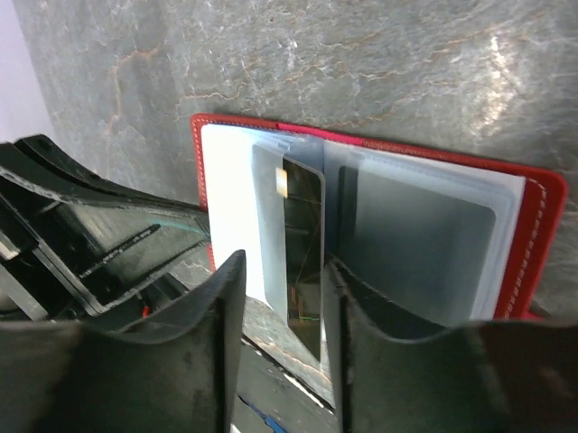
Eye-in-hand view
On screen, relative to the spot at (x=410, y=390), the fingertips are higher.
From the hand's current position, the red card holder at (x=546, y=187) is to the right.
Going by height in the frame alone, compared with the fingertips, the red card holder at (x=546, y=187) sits higher.
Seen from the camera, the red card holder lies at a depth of 89 mm.
